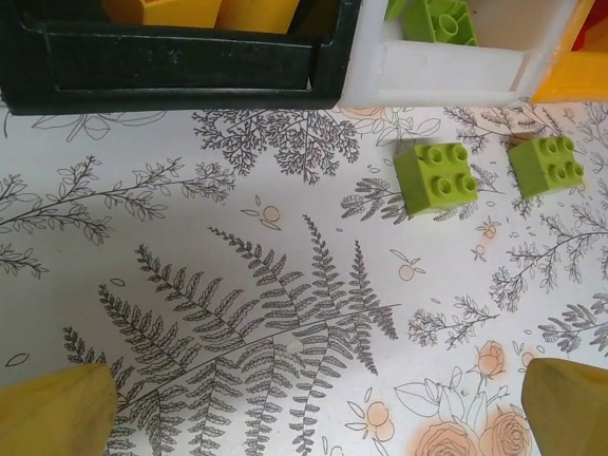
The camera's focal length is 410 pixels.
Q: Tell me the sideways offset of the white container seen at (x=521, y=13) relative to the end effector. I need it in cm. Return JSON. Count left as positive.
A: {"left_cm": -11.4}
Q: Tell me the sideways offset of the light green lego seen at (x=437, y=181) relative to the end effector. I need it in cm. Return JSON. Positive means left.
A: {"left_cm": -5.8}
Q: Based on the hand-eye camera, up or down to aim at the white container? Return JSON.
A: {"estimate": "up"}
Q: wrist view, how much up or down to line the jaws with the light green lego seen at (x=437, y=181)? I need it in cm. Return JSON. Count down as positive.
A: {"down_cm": -0.7}
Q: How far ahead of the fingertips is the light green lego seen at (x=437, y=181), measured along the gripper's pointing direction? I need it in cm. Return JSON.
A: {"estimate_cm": 11.8}
